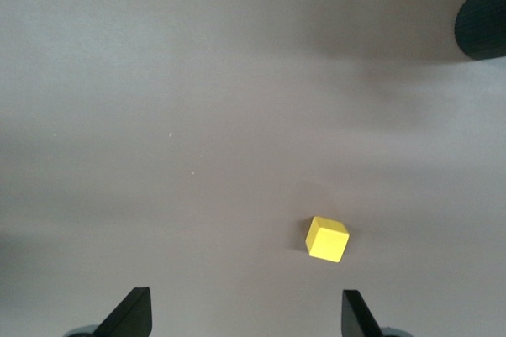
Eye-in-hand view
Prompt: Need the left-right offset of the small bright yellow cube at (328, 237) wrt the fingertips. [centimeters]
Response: right: 9.8

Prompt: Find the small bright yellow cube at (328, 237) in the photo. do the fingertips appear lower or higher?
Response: Lower.

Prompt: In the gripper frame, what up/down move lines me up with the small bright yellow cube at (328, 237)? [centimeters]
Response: down: 6.2

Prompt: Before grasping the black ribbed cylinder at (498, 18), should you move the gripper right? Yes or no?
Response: Yes.

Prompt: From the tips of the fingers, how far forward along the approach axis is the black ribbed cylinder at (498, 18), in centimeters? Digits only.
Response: 22.2

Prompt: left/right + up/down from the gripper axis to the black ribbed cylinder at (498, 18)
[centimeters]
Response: right: 26.8, up: 21.6

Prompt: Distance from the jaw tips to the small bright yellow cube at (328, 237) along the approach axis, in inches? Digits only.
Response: 12.2

